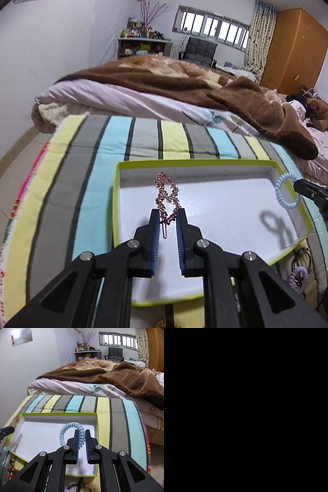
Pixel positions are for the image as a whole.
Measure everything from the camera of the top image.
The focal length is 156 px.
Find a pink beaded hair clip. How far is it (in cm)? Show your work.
Pixel: (166, 196)
Edge pixels: (157, 206), (179, 202)
Apparent span = √((179 − 157)² + (206 − 202)²) = 22 px
Physical span ≈ 2.1 cm
Distance from the camera = focal length × physical span ÷ apparent span = 156 × 2.1 ÷ 22 = 14.9 cm
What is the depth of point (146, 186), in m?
0.196
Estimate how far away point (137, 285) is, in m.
0.119
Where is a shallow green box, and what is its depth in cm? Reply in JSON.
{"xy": [116, 191], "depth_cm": 15.7}
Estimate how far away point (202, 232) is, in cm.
16.8
